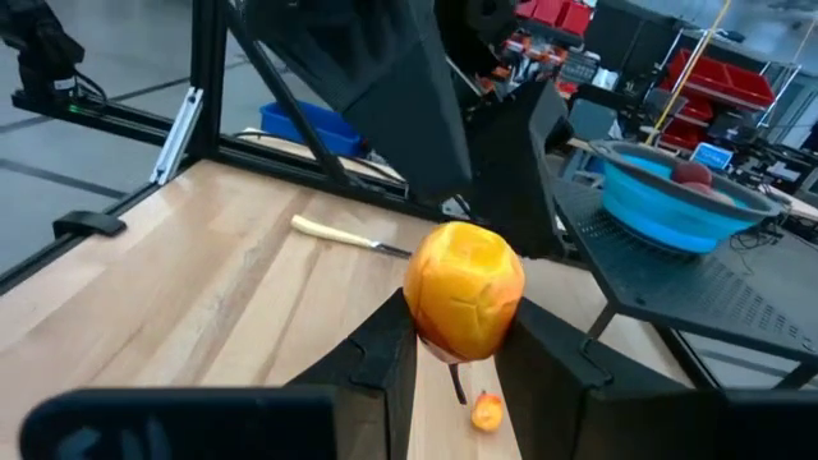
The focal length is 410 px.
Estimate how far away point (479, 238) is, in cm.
9.1
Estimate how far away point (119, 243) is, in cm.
43.3
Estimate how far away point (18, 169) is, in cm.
181.4
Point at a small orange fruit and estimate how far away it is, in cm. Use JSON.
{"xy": [487, 413], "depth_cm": 35.7}
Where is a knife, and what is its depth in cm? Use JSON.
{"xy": [302, 224], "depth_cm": 54.9}
